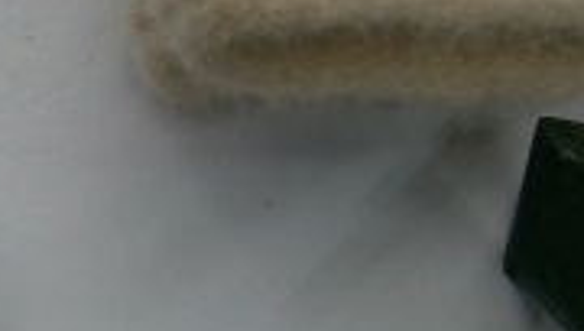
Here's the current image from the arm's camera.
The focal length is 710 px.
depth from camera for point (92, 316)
9.5cm

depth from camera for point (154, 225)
10.2cm

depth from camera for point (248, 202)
10.7cm

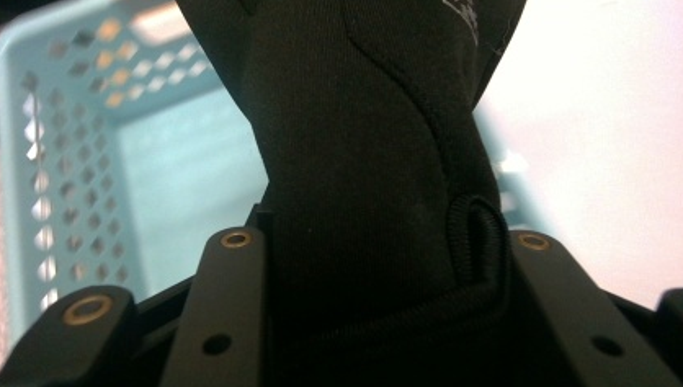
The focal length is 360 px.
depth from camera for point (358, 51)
7.5cm

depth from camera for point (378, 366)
6.6cm

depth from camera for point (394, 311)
7.0cm

